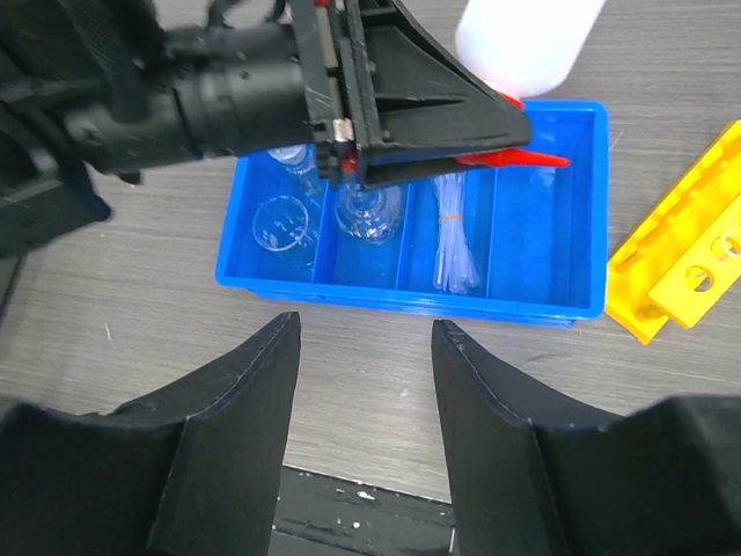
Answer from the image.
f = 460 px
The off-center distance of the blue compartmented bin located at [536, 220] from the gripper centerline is 17.2 centimeters right.
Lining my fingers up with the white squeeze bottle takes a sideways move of 7.0 centimeters right.
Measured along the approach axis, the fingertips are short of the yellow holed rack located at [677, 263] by 15.4 centimeters.
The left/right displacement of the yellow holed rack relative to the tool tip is 24.2 centimeters right.
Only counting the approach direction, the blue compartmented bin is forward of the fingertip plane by 26.6 centimeters.
